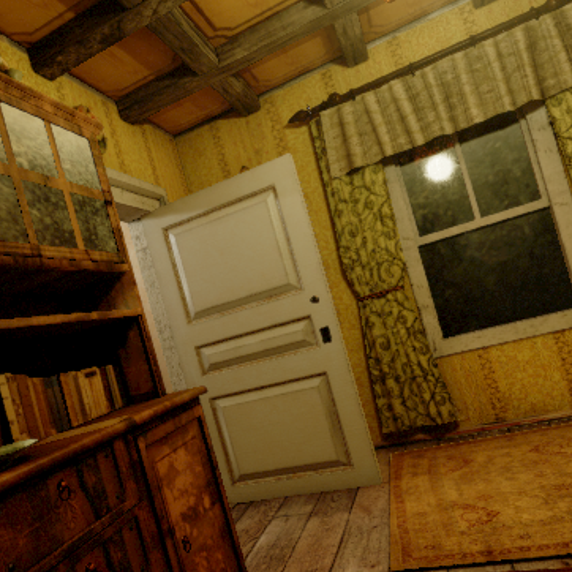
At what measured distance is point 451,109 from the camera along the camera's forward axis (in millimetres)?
3697

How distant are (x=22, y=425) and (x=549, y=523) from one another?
2.15m

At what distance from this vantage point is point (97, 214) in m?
2.04

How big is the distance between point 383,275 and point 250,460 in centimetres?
162

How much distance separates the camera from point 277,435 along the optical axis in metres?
3.24

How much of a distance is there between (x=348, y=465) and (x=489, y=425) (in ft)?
3.95

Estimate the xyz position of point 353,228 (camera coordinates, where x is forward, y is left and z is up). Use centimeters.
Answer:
(387, -46, 41)

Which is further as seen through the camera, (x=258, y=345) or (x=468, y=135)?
(x=468, y=135)

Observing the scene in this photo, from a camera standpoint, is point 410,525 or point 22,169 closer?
point 22,169

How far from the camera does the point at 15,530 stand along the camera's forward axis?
3.48 feet

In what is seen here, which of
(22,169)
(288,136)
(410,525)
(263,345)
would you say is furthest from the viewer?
(288,136)

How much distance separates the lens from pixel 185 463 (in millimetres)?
1853

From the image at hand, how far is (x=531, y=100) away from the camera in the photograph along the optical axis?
3.71 meters

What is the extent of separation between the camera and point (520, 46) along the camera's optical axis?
3.58 metres

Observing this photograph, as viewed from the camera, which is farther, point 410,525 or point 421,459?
point 421,459

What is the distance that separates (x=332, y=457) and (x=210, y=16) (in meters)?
2.71

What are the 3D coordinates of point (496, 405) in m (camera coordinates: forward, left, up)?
(3.75, -1.45, -0.85)

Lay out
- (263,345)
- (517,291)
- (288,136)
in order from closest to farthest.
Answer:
(263,345) → (517,291) → (288,136)

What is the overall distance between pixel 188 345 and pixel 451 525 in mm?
1890

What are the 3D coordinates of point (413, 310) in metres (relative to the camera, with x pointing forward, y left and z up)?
(3.80, -0.88, -0.19)

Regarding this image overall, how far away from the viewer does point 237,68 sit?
11.2 ft

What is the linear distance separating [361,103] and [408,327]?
1620 mm

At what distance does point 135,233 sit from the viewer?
3.54m
